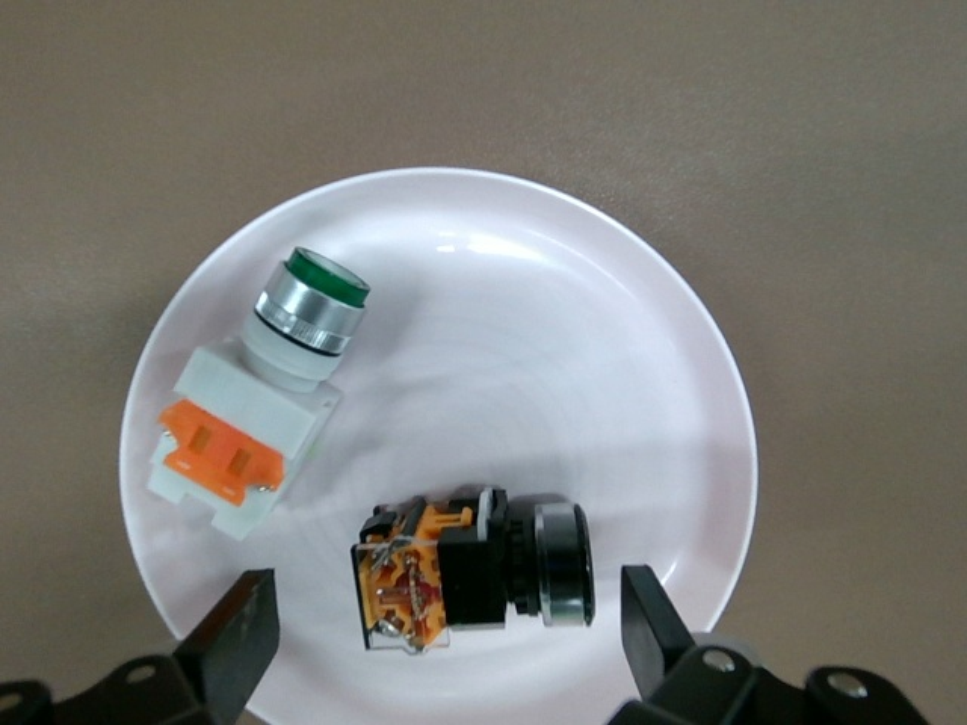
From the camera's view, the hand is located, with respect to the white plate at (x=635, y=349), on the left.
the on-screen vertical direction for getting the white plate at (x=635, y=349) to the orange switch at (x=470, y=568) is down
Since the white plate at (x=635, y=349) won't move, the orange switch at (x=470, y=568) must go to the right in the image to meet it.
